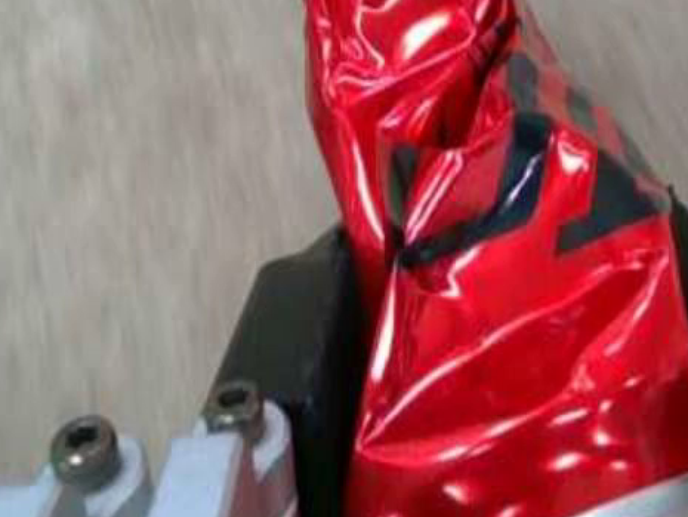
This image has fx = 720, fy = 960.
Depth reading at the spot at pixel 622,448? 0.087 m.
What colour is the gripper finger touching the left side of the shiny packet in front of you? The finger is black.
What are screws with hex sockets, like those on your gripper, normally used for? They are used to fasten parts together.
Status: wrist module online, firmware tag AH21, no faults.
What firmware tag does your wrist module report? AH21
Could you estimate how far the spot at pixel 625,6 is from the camera? 0.176 m.
The spot at pixel 265,348 and the spot at pixel 673,57: how much farther off is the second one? 0.078 m.
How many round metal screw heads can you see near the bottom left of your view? Two screw heads
farther from camera: the spot near 487,292 than the spot at pixel 127,234? (yes/no) No.
